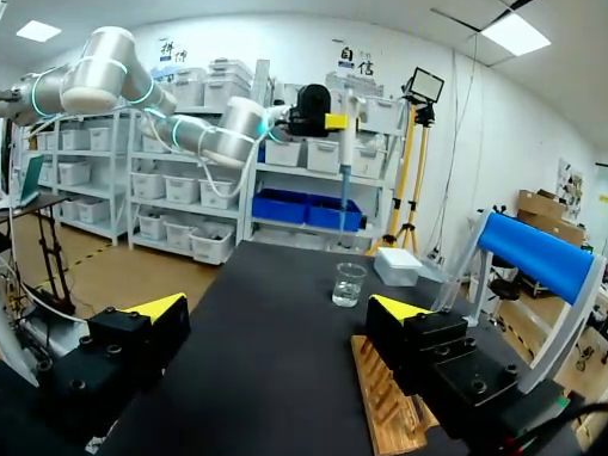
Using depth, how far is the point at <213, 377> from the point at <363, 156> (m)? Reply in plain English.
Approximately 1.76m.
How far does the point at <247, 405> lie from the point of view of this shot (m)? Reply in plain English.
Depth: 0.27m.
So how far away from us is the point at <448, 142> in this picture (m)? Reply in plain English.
2.31m or so.
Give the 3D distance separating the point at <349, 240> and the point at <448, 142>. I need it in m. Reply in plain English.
roughly 1.54m
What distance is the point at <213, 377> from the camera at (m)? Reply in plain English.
0.30m.
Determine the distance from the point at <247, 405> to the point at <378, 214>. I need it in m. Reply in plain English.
About 2.29m apart.
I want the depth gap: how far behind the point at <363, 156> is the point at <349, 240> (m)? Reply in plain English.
That's about 0.60m.
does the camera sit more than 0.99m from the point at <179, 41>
yes
